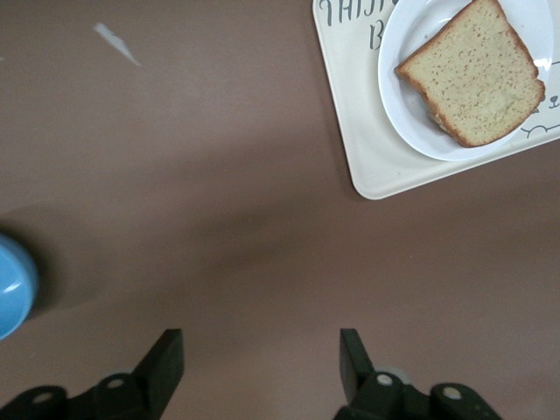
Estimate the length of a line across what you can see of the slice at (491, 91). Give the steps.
True span ~ 13.9 cm
Opposite edges: (441, 30), (518, 125)
Span in pixels = sqrt((518 - 441)**2 + (125 - 30)**2) = 122 px
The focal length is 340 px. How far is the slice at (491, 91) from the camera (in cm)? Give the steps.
Distance = focal length * true span / span in pixels = 340 * 13.9 / 122 = 38.7 cm
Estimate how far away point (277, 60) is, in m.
0.389
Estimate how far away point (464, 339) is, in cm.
54.0
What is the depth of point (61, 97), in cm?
36.1
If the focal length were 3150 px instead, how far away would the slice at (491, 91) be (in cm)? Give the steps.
Distance = focal length * true span / span in pixels = 3150 * 13.9 / 122 = 358.9 cm
